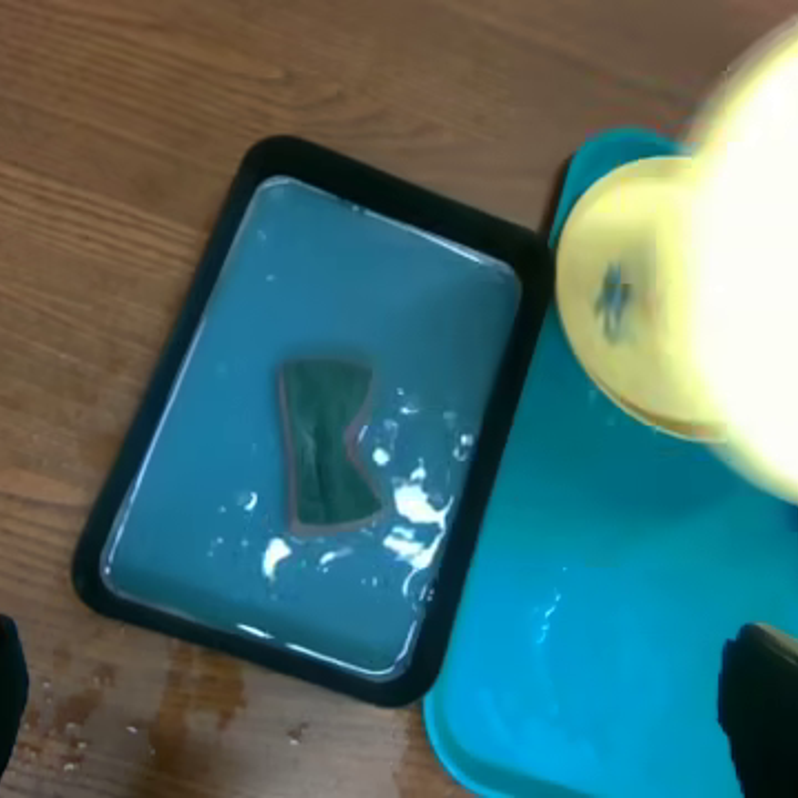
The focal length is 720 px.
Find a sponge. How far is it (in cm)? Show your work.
Position in the image: (322, 446)
Edge pixels: (323, 357), (334, 523)
Size in the image = √((334 − 323)² + (523 − 357)²) = 166 px
Actual size ≈ 9.2 cm
Depth = focal length × actual size ÷ size in the image = 720 × 9.2 ÷ 166 = 39.9 cm
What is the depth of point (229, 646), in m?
0.36
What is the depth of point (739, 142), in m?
0.22
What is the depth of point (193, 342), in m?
0.40
